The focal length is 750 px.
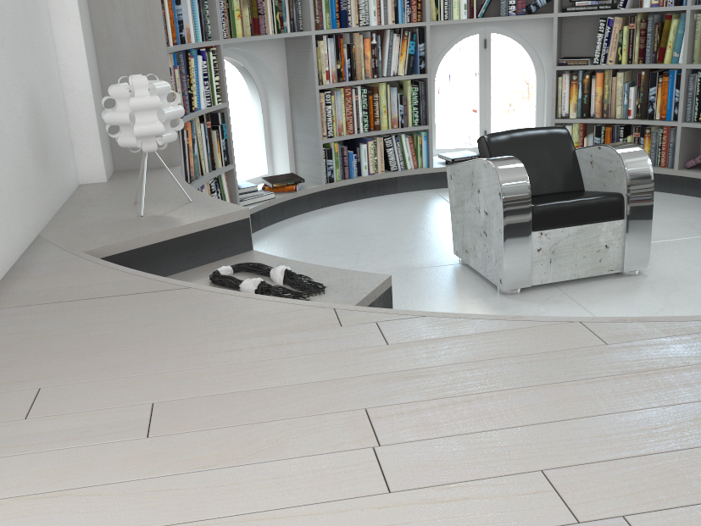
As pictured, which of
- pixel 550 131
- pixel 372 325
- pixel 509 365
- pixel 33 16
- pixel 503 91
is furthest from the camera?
pixel 503 91

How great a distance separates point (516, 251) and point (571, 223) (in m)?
0.32

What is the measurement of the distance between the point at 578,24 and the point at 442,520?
5.42 meters

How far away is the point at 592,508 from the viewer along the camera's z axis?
1.10m

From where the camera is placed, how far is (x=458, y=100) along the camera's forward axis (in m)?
30.9

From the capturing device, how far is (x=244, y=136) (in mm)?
26627

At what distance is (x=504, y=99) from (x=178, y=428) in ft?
103

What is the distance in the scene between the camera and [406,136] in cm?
595

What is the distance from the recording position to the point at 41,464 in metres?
1.28

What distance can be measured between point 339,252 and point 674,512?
11.7 ft

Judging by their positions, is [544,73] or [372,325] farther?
[544,73]

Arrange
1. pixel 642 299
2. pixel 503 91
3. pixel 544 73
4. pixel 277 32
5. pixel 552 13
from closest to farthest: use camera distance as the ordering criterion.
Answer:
pixel 642 299, pixel 277 32, pixel 552 13, pixel 544 73, pixel 503 91

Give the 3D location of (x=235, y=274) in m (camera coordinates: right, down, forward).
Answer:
(-0.42, 0.04, 2.72)

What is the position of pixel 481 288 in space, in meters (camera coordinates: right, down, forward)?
(0.67, 0.13, 3.88)

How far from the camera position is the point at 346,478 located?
47.1 inches

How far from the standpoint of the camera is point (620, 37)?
5423 millimetres

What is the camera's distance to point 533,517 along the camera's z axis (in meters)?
1.09

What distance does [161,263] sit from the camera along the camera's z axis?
271cm

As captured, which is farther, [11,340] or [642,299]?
[642,299]

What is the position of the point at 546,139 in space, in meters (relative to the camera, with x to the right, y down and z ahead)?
(1.08, -0.68, 4.18)

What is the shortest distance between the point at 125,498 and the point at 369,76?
4823 mm

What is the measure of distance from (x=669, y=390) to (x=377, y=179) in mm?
4562
